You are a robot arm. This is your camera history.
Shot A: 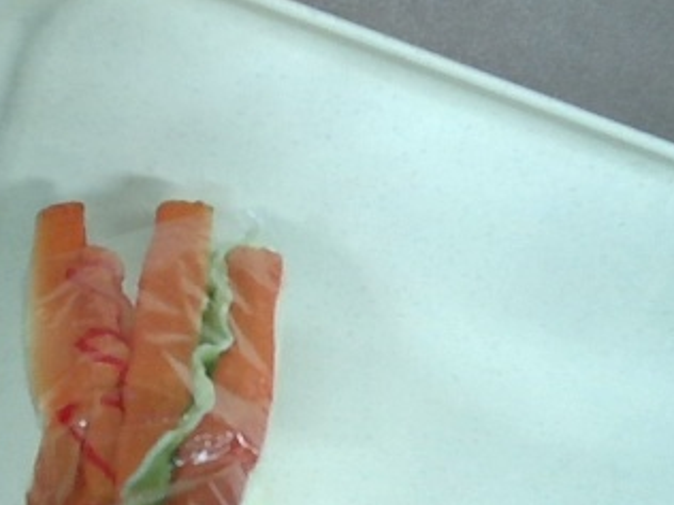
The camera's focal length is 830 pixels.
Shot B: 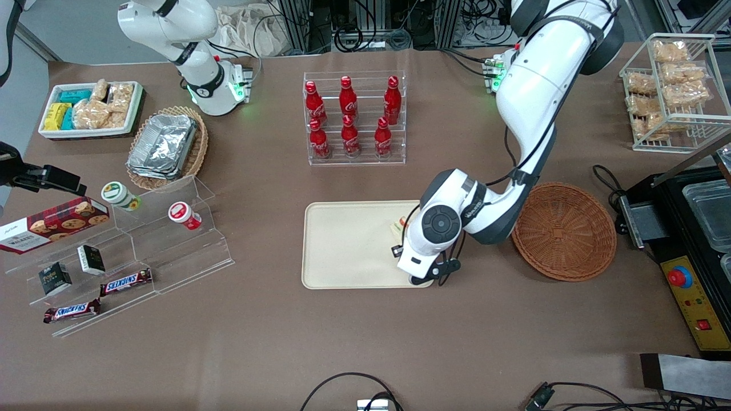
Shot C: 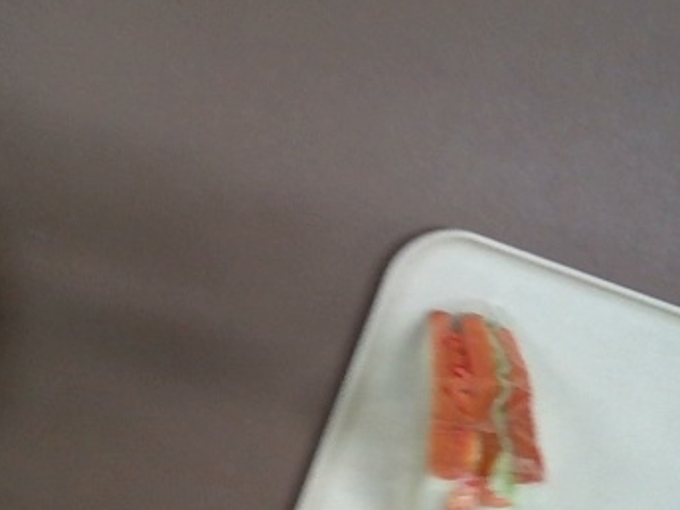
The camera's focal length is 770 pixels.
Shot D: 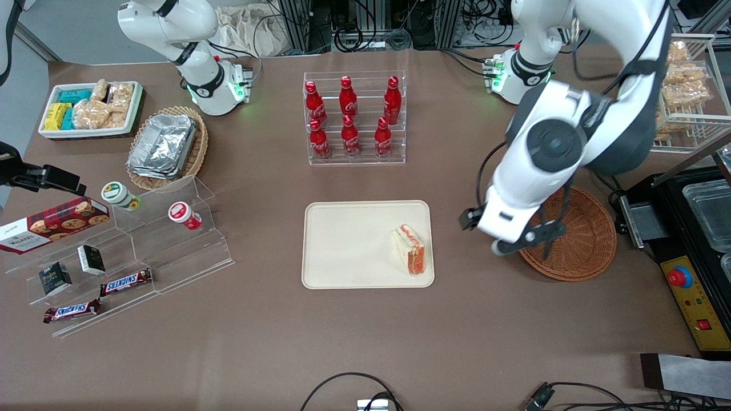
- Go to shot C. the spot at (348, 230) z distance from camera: 39.1 cm
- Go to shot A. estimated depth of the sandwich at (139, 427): 13.2 cm
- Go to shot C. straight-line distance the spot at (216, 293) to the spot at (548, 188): 17.3 cm
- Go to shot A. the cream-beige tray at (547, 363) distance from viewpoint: 23.1 cm
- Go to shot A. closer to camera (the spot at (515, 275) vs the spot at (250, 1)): the spot at (250, 1)
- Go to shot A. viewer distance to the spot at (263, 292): 17.2 cm
